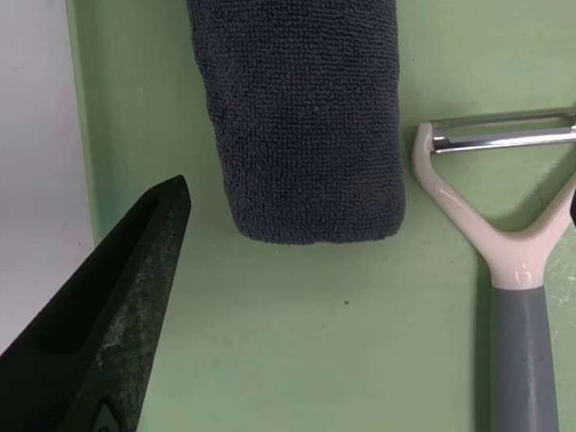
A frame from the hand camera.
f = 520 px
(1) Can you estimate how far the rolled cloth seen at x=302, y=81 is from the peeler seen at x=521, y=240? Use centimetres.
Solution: 9.2 centimetres
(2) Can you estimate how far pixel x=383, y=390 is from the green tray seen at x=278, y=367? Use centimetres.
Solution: 4.1 centimetres
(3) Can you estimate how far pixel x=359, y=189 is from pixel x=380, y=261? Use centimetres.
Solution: 5.2 centimetres
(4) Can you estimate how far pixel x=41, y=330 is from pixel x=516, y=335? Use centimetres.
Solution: 14.5 centimetres
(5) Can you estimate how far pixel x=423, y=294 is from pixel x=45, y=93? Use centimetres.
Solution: 16.0 centimetres
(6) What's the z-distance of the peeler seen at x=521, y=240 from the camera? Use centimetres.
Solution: 16.7 centimetres
